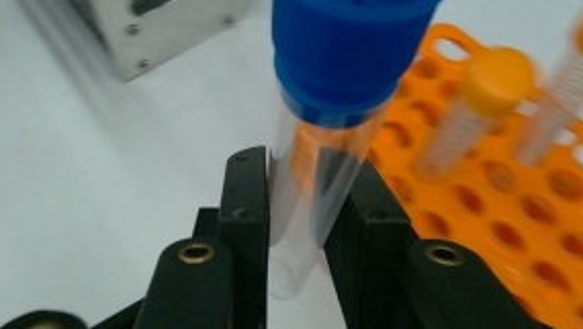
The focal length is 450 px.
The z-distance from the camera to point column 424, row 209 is 207 mm.
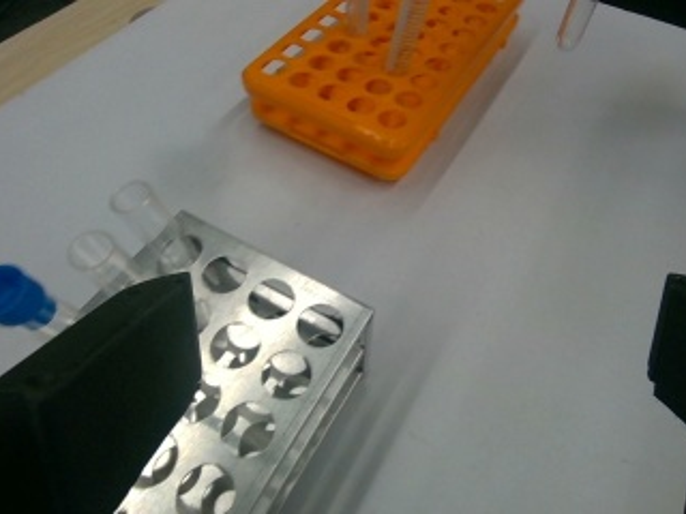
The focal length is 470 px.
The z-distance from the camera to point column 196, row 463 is 159 mm.
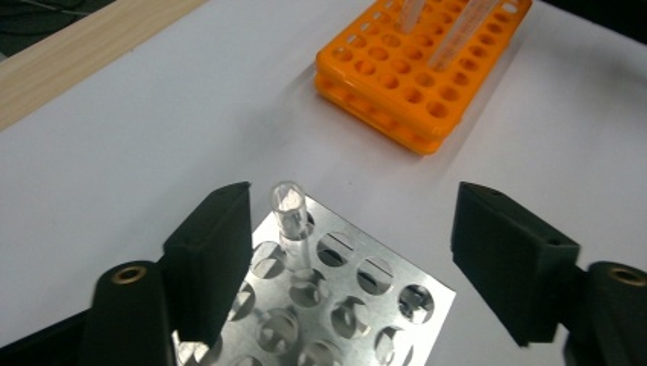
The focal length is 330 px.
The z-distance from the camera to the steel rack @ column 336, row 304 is 154 mm.
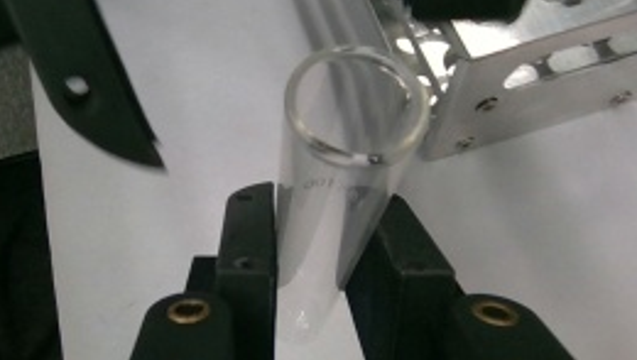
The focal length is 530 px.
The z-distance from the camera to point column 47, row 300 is 322 mm.
